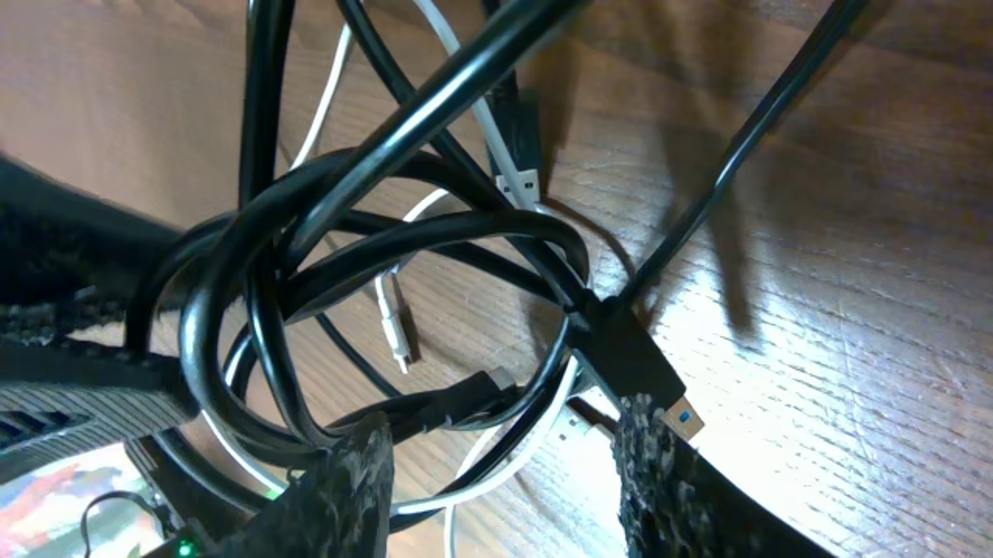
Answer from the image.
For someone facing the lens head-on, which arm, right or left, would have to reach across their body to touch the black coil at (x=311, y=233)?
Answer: left
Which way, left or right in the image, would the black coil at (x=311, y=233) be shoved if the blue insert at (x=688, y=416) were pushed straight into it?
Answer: left
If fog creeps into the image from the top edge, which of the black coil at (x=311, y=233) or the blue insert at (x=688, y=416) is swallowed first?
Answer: the black coil
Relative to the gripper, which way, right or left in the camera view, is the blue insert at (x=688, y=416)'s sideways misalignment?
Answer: right
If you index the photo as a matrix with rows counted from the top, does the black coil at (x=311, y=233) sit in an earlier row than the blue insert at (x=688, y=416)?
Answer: yes
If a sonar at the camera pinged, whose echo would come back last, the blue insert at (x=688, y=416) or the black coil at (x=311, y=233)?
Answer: the blue insert
